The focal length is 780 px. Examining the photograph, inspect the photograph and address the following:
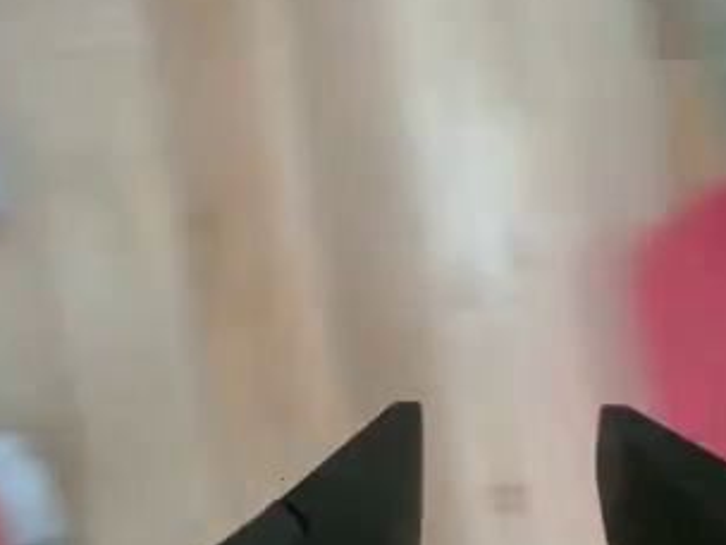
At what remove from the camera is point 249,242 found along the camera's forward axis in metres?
0.275

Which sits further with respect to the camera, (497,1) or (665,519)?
(497,1)

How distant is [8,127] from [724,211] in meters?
0.255

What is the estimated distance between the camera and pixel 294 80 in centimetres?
27.9

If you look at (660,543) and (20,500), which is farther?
(20,500)

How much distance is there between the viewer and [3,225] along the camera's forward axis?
27.1 cm

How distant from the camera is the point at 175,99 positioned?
278 millimetres

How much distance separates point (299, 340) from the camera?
27.4cm

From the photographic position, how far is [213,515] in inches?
10.65

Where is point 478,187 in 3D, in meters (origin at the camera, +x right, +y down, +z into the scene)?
(0.042, -0.030, 0.278)

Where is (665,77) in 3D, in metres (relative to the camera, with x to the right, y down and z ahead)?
(0.112, -0.072, 0.280)

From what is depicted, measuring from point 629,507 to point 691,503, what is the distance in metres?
0.017

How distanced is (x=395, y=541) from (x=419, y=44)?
230 millimetres

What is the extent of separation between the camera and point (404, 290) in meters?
0.275

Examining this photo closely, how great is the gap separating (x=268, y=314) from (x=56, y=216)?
0.256 feet

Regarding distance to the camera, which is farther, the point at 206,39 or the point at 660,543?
the point at 206,39

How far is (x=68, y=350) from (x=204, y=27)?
0.120 metres

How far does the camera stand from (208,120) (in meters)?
0.277

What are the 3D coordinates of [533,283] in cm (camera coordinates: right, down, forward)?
(6.2, 0.4, 27.7)

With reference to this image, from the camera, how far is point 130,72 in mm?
277

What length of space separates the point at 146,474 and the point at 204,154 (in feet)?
0.366
